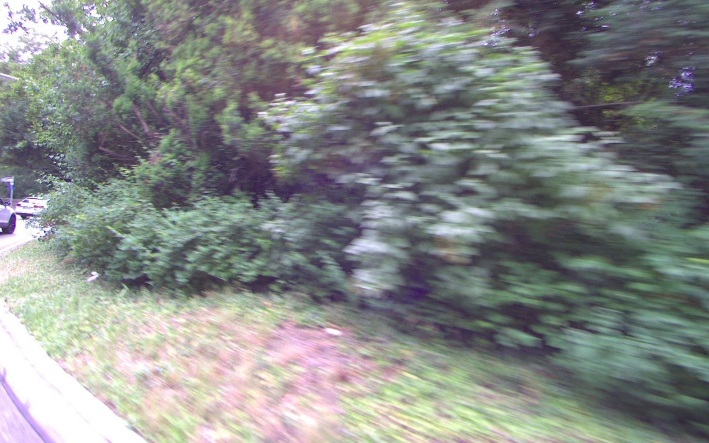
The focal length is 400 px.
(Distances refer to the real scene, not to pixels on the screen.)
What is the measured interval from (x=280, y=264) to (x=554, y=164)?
2.56 meters

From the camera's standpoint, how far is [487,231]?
241 cm

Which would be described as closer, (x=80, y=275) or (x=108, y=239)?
(x=108, y=239)

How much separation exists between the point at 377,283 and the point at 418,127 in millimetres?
1088

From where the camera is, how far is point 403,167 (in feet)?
9.09

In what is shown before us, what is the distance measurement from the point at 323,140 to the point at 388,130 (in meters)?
0.85

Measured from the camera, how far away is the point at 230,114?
13.4ft

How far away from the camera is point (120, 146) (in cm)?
595

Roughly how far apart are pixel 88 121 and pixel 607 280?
7.53 metres

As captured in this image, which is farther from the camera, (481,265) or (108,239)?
(108,239)

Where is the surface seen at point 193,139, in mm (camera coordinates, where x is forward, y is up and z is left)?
(4948, 969, 1983)

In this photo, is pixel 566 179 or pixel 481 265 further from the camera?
pixel 481 265

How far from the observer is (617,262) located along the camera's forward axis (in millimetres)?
2722

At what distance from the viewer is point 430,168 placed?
270 centimetres

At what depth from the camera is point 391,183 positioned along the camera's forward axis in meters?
3.03

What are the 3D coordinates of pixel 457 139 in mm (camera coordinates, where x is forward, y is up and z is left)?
(2665, 525, -688)

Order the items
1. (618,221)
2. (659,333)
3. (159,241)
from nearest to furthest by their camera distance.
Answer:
(659,333)
(618,221)
(159,241)

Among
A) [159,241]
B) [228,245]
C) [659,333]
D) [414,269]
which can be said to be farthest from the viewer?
[159,241]

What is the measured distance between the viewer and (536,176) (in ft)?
8.13

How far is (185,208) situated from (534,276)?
14.2 ft

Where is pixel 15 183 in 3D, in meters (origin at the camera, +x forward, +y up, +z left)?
(44.99, 4.06, 37.94)

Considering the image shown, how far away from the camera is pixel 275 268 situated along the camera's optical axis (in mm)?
3977

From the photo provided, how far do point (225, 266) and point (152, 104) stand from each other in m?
2.89
